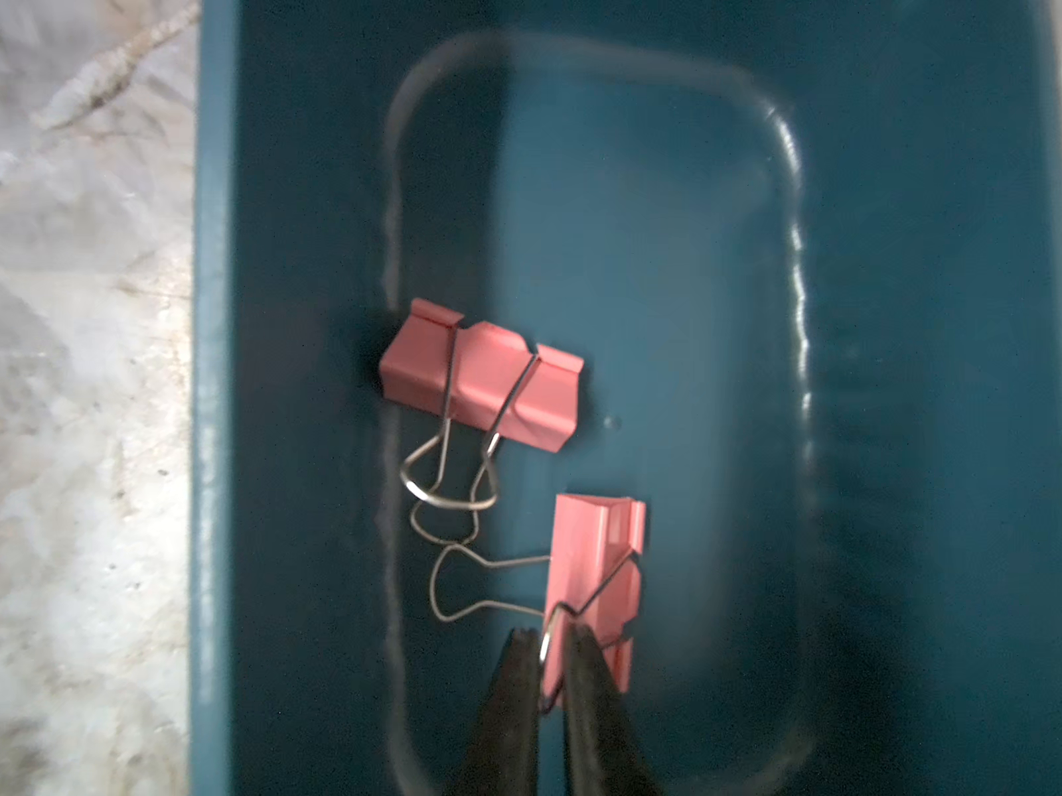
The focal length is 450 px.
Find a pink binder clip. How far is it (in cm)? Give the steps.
Position in the image: (471, 374)
Endpoints: (435, 505), (503, 328)
Span in pixels = sqrt((503 - 435)^2 + (505 - 328)^2) = 190 px
Actual span: about 5.1 cm
Depth = focal length * actual span / span in pixels = 450 * 5.1 / 190 = 12.1 cm
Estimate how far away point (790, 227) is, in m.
0.151
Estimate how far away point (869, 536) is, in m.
0.135
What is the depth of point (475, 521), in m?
0.129
